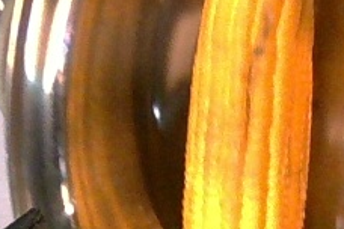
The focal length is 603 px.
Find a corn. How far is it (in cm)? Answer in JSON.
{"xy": [249, 127], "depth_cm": 21.7}
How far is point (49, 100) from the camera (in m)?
0.24
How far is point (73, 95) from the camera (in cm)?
24.1
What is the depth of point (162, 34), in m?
0.26
